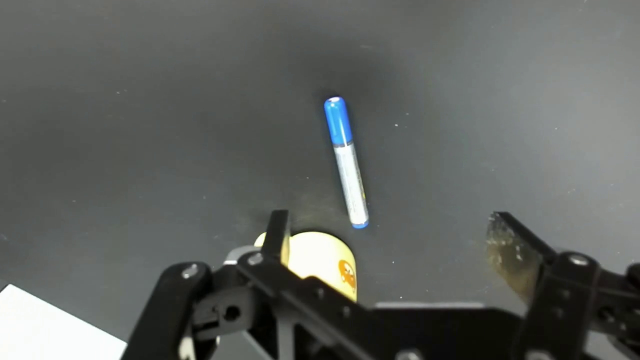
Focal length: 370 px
mug position in the image - 320,252
the spot at pixel 605,182 depth value - 13 inches
depth to the spot at pixel 106,38 - 12 inches
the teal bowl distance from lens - not in the image
